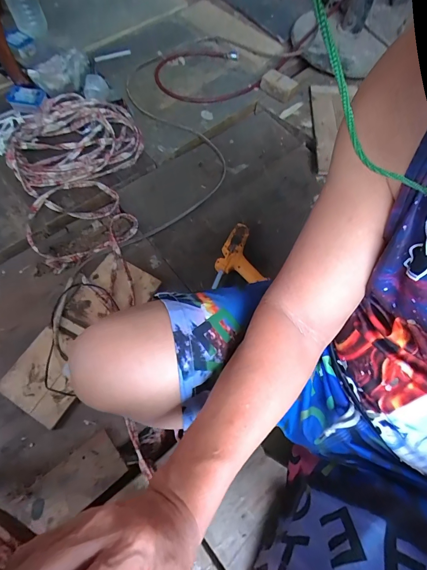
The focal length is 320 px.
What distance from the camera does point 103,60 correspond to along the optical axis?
3.911 feet

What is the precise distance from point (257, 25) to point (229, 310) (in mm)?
1419

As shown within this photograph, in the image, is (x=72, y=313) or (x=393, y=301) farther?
(x=72, y=313)

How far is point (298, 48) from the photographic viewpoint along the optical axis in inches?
46.86

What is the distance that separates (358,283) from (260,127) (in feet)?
3.083

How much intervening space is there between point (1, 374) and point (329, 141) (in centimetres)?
112.1

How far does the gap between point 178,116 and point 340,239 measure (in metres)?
0.975

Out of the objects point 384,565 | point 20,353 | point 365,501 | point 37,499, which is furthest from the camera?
point 20,353

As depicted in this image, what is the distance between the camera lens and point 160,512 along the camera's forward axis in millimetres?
232

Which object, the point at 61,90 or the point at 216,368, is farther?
the point at 61,90

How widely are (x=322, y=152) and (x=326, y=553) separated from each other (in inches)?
38.75

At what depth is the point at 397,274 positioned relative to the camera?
26.7 centimetres

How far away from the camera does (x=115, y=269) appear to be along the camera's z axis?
83.3 centimetres

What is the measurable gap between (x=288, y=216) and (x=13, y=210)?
77.6cm

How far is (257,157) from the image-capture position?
1.024 metres

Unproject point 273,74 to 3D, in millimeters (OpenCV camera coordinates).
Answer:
(207, -727, 1110)

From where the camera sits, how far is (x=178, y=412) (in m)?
0.362

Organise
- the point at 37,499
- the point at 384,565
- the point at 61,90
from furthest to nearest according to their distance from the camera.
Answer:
the point at 61,90
the point at 37,499
the point at 384,565

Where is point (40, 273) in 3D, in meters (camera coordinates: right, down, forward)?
(-0.468, -0.032, 0.869)

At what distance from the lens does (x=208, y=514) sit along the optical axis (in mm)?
254

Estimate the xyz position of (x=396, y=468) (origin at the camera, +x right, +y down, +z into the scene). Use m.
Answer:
(0.199, 0.199, 0.349)

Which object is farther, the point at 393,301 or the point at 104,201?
the point at 104,201

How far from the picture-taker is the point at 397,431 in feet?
1.078
